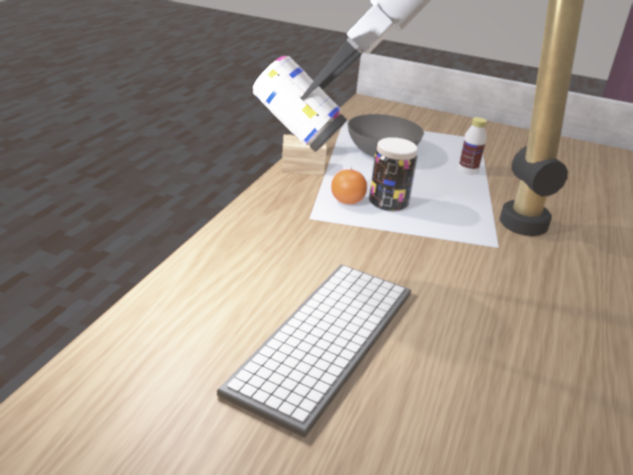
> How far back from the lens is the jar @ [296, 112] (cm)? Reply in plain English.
Its depth is about 102.3 centimetres.
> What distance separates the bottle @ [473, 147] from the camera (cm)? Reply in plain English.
About 147.0 centimetres from the camera.
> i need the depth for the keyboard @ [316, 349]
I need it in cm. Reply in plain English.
Looks like 90.6 centimetres.
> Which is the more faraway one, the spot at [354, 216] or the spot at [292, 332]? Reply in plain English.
Looks like the spot at [354, 216].
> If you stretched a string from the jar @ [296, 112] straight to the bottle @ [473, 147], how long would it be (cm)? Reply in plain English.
They're about 59.1 centimetres apart.
